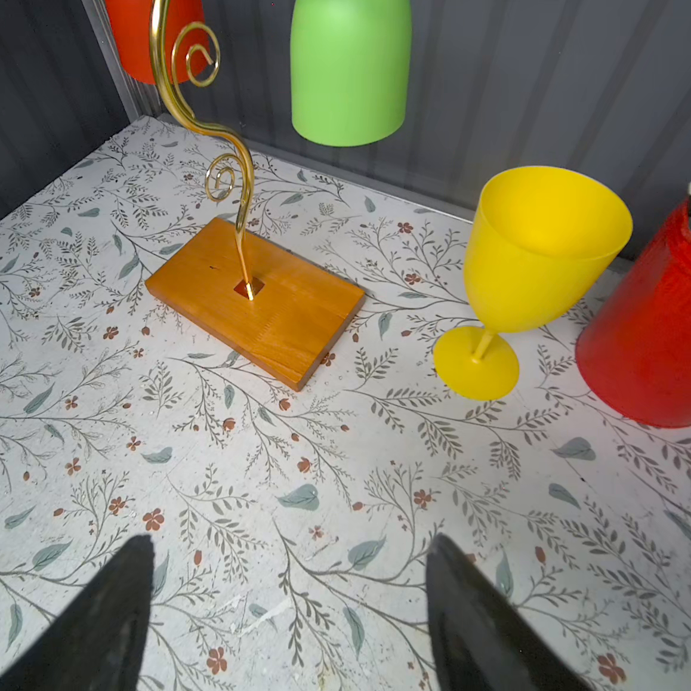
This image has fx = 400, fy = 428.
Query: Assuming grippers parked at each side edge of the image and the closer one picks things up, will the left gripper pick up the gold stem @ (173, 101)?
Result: yes
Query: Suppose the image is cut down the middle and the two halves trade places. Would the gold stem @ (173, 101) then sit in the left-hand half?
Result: no
